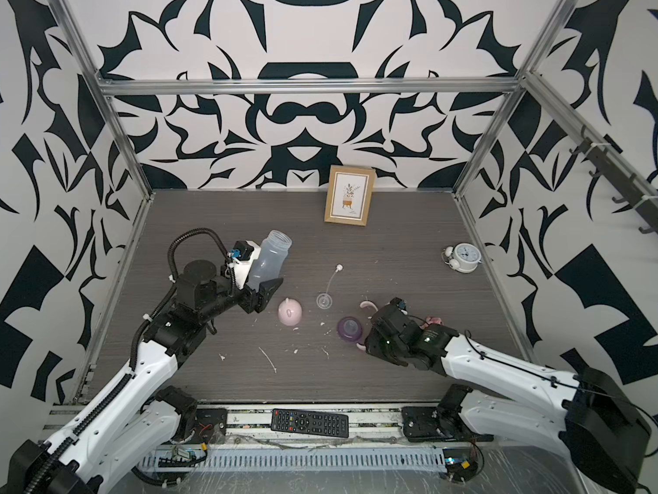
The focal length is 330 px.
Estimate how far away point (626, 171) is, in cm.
63.8
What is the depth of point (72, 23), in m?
0.813
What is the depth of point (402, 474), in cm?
70.0
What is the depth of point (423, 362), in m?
0.597
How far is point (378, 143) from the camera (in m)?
1.129
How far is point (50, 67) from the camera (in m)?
0.776
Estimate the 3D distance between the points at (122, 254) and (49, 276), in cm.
31.6
